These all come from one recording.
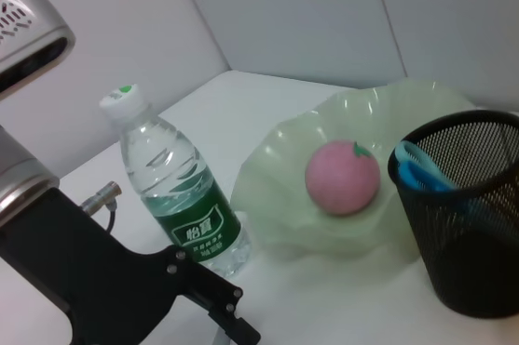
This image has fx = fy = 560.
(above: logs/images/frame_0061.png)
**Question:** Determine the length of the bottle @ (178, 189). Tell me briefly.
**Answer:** Around 179 mm long.

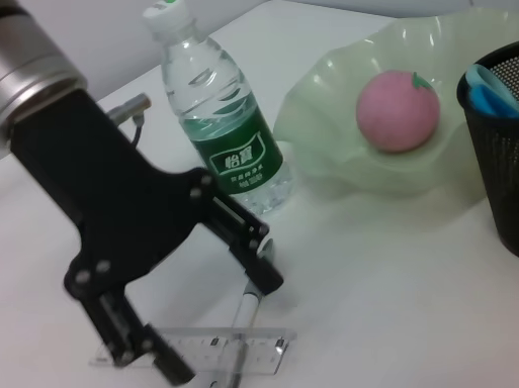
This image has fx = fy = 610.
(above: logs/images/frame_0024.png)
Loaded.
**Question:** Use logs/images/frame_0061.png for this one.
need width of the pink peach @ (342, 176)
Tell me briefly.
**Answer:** 63 mm, roughly.

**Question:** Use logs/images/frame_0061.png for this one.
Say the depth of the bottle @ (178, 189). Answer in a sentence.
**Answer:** Its depth is about 436 mm.

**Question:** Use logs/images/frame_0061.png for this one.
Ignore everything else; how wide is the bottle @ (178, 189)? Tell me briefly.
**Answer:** Around 59 mm across.

